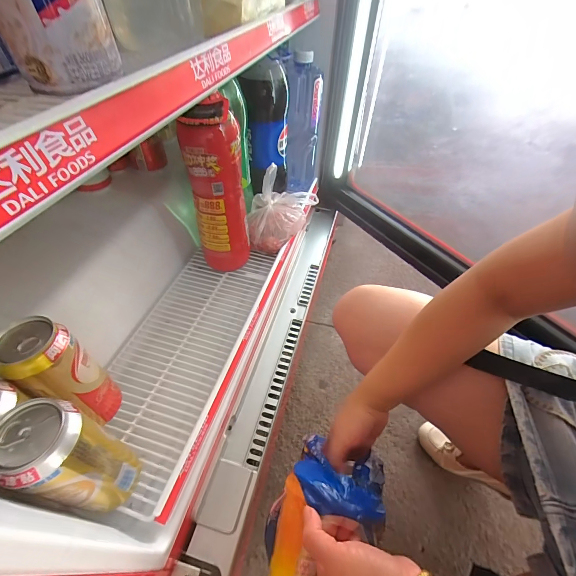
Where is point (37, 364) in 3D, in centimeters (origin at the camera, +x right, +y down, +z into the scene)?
(-23.1, 7.1, 28.5)

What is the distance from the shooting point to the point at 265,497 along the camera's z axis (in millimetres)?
588

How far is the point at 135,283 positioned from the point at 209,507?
1.110 ft

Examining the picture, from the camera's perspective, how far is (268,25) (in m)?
0.376

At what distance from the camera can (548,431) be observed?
1.129 feet

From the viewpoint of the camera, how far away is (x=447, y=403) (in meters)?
0.424

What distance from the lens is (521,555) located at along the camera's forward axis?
54.7 cm

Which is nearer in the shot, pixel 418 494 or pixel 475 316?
pixel 475 316

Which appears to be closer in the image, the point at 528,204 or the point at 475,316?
the point at 475,316

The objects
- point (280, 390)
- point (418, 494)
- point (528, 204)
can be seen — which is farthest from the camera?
point (528, 204)

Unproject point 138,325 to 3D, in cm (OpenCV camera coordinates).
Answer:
(-24.3, 6.2, 50.4)

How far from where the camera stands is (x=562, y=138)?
43.5cm

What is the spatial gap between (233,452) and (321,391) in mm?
323

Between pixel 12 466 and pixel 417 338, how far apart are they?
0.388 metres

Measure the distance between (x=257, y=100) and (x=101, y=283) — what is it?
0.431m

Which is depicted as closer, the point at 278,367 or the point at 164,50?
the point at 164,50

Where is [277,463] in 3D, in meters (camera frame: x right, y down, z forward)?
(-0.023, 0.363, 0.638)

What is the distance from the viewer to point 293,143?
2.365 ft

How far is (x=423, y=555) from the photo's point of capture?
1.838ft

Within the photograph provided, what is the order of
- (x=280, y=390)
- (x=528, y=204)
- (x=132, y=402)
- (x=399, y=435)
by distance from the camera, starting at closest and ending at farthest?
(x=132, y=402) < (x=280, y=390) < (x=399, y=435) < (x=528, y=204)

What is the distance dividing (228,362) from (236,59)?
38.9 centimetres

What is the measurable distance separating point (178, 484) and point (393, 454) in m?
0.474

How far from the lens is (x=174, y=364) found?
0.462 m
